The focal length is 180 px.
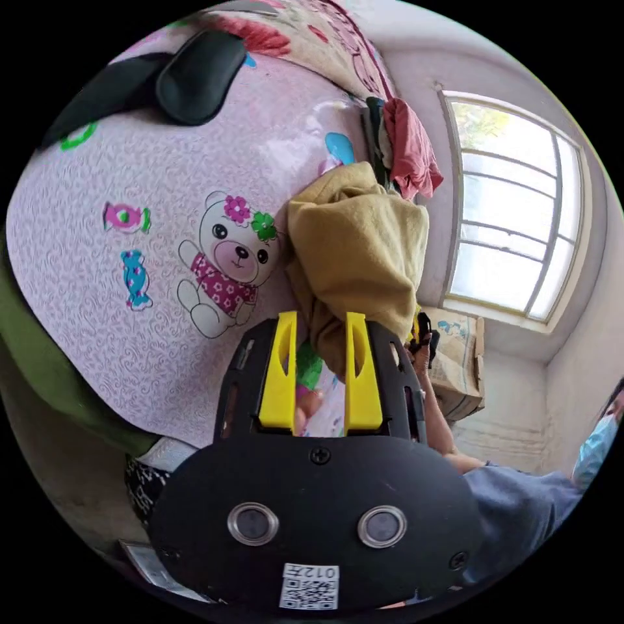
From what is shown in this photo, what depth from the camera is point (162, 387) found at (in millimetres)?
117

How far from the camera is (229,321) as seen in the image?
0.564 feet

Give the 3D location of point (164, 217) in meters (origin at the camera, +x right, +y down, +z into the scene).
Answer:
(-0.122, -0.081, 0.107)

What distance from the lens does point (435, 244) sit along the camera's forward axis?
5.345 ft

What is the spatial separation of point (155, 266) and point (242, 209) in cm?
10.2

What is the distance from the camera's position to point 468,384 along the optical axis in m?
1.242

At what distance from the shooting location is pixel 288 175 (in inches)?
7.66

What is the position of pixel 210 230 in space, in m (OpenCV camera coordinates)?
(-0.094, -0.078, 0.141)

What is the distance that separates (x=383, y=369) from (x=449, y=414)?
218.7 cm

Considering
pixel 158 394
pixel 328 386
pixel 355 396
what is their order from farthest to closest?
pixel 328 386, pixel 158 394, pixel 355 396

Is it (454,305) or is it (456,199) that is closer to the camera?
(456,199)

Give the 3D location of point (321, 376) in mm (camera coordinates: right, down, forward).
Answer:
(17, 133, 399)

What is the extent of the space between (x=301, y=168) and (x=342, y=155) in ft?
0.504

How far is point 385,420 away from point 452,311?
2.535 m

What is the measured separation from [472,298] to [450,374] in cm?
130.0

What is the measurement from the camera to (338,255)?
7.14 inches

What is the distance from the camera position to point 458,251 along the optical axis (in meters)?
1.684

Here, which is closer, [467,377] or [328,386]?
[328,386]

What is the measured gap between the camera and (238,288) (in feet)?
0.563

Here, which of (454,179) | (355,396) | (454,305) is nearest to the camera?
(355,396)

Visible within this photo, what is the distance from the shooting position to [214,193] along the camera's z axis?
13.5 centimetres

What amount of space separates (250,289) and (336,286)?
9.5 centimetres

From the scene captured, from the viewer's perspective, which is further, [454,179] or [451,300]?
[451,300]
